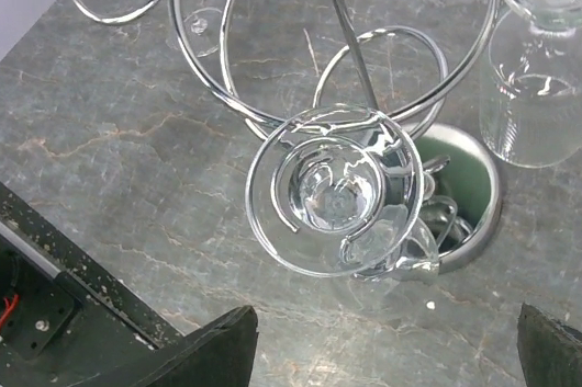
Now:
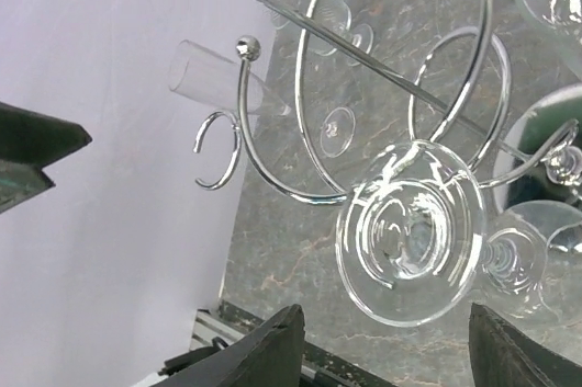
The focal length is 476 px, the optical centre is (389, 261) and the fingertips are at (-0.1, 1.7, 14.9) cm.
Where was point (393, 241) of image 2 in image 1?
[308, 188]
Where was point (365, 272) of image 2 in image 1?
[271, 206]
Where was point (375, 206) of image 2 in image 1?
[309, 150]
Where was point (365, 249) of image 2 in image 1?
[280, 184]
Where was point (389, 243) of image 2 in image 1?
[304, 189]
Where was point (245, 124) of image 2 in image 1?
out of view
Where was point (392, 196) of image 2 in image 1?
[330, 150]
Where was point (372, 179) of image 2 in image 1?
[313, 121]
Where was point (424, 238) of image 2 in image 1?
[344, 202]
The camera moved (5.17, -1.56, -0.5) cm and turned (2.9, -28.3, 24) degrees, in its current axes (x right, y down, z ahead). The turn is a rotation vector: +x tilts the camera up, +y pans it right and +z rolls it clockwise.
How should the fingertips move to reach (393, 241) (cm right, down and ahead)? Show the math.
Match in image 1: (308, 188)
Lens distortion: small
Without the rotation = (308, 188) rotated by (-2.9, 28.3, -24) degrees = (523, 201)
Parallax in x = 523 - 393 = 130 px
Pixels from centre = 523 - 389 = 134 px
Depth = (focal length * move right - pixels from centre * move ahead) / parallax = (476 * 5.17 - 134 * (-0.5)) / 130 = (2460.92 - (-67)) / 130 = 2527.92 / 130 = 19.4 cm
Right of the camera = (x - centre x) * depth / focal length = (393 - 389) * 19.4 / 476 = 0.2 cm
Down from the camera = (y - centre y) * depth / focal length = (241 - 261) * 19.4 / 476 = -0.8 cm
Offset = (right, down, depth) - fingertips = (0.2, -0.8, 19.4) - (-0.1, 1.7, 14.9) = (0.3, -2.5, 4.5) cm
Between the fingers? no
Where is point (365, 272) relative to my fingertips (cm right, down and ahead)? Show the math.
Match in image 1: (271, 206)
Lens distortion: small
Without the rotation = (271, 206) rotated by (-2.9, 28.3, -24) degrees = (497, 233)
Parallax in x = 497 - 365 = 132 px
Pixels from centre = 497 - 389 = 108 px
Depth = (focal length * move right - pixels from centre * move ahead) / parallax = (476 * 5.17 - 108 * (-0.5)) / 132 = (2460.92 - (-54)) / 132 = 2514.92 / 132 = 19.1 cm
Right of the camera = (x - centre x) * depth / focal length = (365 - 389) * 19.1 / 476 = -1.0 cm
Down from the camera = (y - centre y) * depth / focal length = (272 - 261) * 19.1 / 476 = 0.4 cm
Offset = (right, down, depth) - fingertips = (-1.0, 0.4, 19.1) - (-0.1, 1.7, 14.9) = (-0.9, -1.3, 4.2) cm
Between the fingers? no
